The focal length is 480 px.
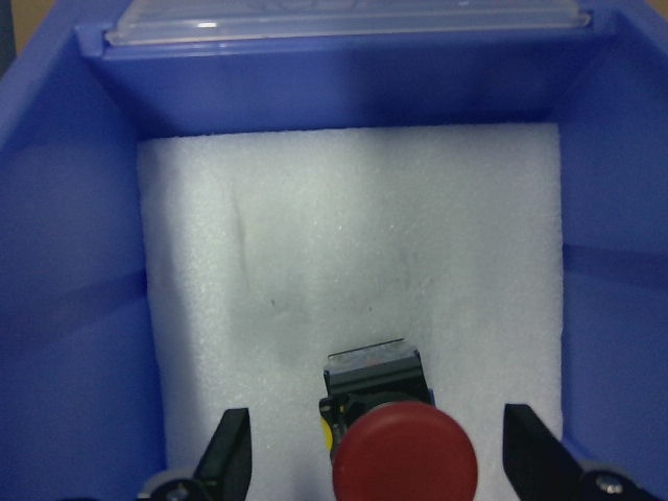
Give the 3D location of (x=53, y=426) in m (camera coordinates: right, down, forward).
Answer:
(-0.084, 0.052, 0.142)

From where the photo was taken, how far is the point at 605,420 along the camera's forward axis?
0.186 meters

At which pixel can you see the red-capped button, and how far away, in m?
(404, 456), 0.129 m

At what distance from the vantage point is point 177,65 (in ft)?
0.553

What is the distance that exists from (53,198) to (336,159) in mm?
105

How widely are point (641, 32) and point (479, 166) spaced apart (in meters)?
0.072

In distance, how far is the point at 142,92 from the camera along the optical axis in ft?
0.592

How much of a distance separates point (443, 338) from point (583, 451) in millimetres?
73

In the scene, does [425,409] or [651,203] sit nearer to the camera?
[425,409]

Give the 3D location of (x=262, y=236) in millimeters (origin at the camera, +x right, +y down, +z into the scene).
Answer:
(-32, -6, 203)

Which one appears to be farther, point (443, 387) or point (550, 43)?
point (443, 387)

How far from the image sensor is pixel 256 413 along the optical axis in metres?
0.201

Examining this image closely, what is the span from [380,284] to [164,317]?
0.092 meters

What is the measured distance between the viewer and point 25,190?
13.8cm

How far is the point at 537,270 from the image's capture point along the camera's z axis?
209 millimetres

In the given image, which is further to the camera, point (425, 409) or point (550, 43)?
point (550, 43)

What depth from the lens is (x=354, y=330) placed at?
20.6 centimetres

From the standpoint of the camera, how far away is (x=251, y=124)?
19.9cm
